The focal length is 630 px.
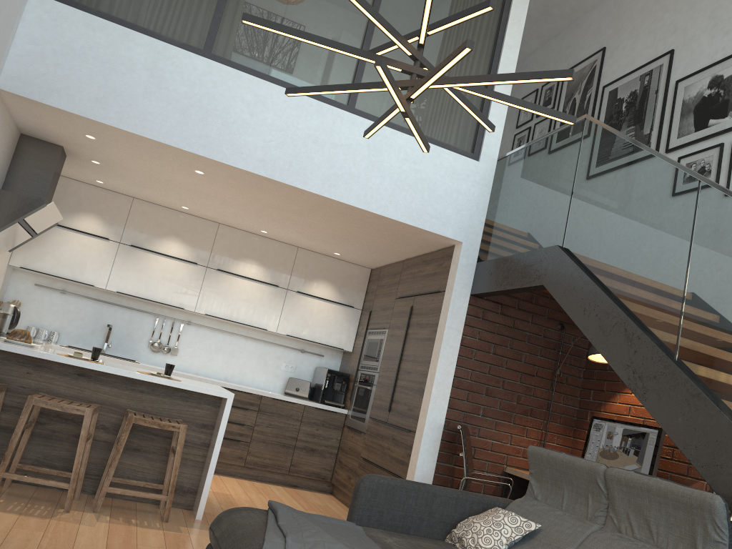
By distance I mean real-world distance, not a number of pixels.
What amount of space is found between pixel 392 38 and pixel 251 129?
2.70 m

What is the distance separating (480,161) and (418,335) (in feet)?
5.09

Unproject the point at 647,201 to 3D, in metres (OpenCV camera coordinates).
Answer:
(1.58, -0.41, 3.55)

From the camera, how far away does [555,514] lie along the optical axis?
10.7 feet

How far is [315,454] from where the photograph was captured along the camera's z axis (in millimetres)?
6374

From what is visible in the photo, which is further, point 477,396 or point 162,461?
point 477,396

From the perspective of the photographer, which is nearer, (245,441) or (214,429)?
(214,429)

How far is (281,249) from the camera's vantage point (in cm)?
672

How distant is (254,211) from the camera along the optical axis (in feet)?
18.7

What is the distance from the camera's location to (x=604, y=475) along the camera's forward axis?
304 centimetres

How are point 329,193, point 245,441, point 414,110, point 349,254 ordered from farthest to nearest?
point 349,254 → point 245,441 → point 414,110 → point 329,193

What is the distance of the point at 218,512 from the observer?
456 cm

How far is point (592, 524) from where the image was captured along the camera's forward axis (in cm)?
302

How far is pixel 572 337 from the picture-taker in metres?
5.40

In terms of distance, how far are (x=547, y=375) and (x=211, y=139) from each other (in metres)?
3.25

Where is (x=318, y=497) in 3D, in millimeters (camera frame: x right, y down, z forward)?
(-454, 2132, 6049)

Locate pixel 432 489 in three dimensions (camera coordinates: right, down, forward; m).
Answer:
(0.36, 1.16, 3.42)

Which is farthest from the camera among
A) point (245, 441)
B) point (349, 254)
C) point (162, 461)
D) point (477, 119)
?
point (349, 254)

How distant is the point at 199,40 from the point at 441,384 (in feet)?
10.3

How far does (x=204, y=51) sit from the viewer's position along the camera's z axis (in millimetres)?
4561

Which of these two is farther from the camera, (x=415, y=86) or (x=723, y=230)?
(x=723, y=230)

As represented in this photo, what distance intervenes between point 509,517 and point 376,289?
12.2 feet

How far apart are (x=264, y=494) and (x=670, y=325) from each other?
3.84 meters
